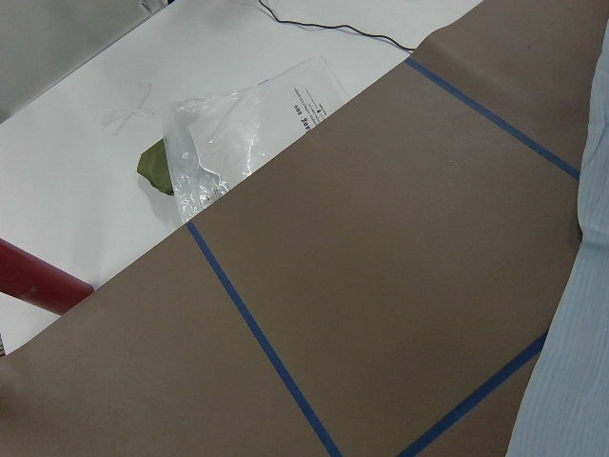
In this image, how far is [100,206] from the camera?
0.834 metres

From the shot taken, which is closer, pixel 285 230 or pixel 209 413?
pixel 209 413

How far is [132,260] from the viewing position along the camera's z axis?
0.755 meters

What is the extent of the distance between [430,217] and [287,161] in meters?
0.218

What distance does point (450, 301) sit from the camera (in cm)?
48.3

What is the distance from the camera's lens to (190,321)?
558mm

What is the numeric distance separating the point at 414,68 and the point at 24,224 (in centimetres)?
77.8

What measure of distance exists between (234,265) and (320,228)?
122mm

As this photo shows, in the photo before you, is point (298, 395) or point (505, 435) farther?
point (298, 395)

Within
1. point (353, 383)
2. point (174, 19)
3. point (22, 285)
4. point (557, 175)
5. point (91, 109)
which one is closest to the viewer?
point (353, 383)

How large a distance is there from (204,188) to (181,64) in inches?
15.50

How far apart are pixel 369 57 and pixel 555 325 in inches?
22.91

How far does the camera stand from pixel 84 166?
2.950 ft

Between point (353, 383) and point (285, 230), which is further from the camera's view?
point (285, 230)

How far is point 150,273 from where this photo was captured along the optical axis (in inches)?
23.96

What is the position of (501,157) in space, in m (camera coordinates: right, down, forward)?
(0.242, -0.091, 0.544)

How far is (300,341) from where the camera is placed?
0.509 m

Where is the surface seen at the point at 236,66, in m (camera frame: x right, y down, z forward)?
(-0.142, -0.342, 0.918)

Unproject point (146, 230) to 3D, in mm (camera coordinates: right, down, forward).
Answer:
(-279, 0, 777)

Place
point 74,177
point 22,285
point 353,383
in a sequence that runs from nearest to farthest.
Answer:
point 353,383, point 22,285, point 74,177

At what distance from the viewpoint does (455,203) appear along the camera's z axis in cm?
53.4

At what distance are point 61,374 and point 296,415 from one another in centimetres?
32.4

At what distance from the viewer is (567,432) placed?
1.311 ft
